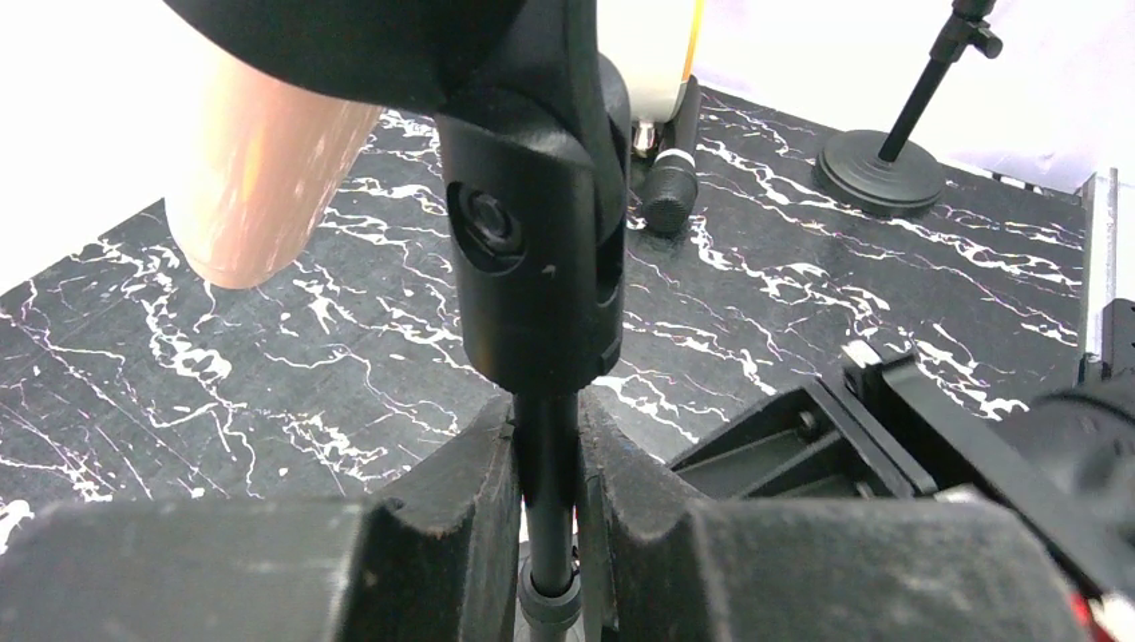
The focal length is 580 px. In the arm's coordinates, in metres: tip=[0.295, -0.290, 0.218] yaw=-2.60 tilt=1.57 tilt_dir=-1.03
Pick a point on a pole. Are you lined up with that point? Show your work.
Pole: pixel (548, 515)
Spot straight below the gripper: (541, 603)
Error right in the picture ≈ 0.000 m
Error up in the picture ≈ -0.037 m (measured in the arm's xy plane; from this camera angle, the point appears above the landing spot)
Picture right, in the arm's axes = (cos(yaw), sin(yaw)) = (cos(-2.60), sin(-2.60)) = (-0.857, -0.516)
Picture up, in the arm's axes = (-sin(yaw), cos(yaw)) = (0.516, -0.857)
Move = error right · picture right + error up · picture up = 0.000 · (-0.857, -0.516) + (-0.037) · (0.516, -0.857) = (-0.019, 0.032) m
New position = tip + move = (0.295, -0.290) + (-0.019, 0.032) = (0.276, -0.258) m
Distance to move = √((-0.019)² + 0.032²) = 0.037 m
Lined up (within 0.02 m)? 0.037 ≥ 0.02, so no
